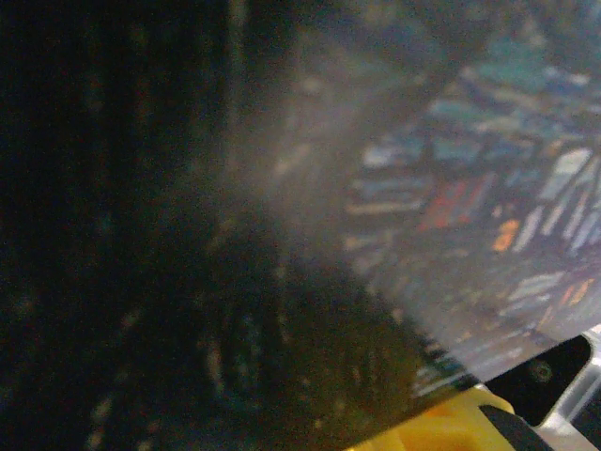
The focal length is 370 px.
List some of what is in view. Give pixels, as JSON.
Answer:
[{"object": "painted tin", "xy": [488, 188]}]

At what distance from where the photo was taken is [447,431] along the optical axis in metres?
0.055

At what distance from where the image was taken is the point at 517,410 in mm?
139

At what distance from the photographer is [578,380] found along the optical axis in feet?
0.414

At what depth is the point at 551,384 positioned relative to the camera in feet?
0.434

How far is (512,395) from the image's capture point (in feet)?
0.468

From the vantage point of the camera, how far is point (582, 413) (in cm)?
13.0

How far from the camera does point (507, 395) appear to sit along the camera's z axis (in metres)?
0.144

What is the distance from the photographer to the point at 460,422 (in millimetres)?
58
